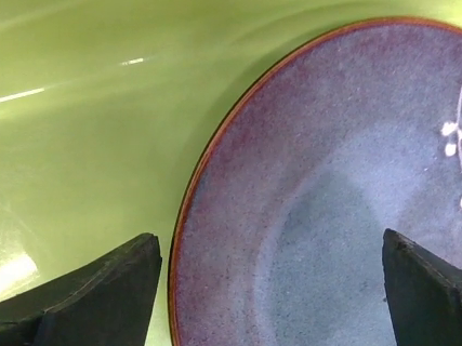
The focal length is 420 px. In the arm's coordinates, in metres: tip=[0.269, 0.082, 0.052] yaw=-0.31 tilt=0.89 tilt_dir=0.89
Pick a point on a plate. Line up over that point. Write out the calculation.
Plate: pixel (398, 123)
Going straight down, the gripper lands at: (258, 238)
Gap right in the image ~ 0.069 m
Gap up in the image ~ 0.045 m
Image right, in the arm's axes = (cos(yaw), sin(yaw)) = (cos(-0.31), sin(-0.31)) = (0.952, -0.305)
Image up, in the arm's axes = (-sin(yaw), cos(yaw)) = (0.305, 0.952)
Move = gap right * image right + gap up * image up = 0.069 * (0.952, -0.305) + 0.045 * (0.305, 0.952) = (0.079, 0.022) m
Target = tip + move = (0.269, 0.082) + (0.079, 0.022) = (0.348, 0.104) m
Length of the move = sqrt(0.079**2 + 0.022**2) = 0.082 m
Lined up to begin with (within 0.02 m)? 0.082 >= 0.02, so no
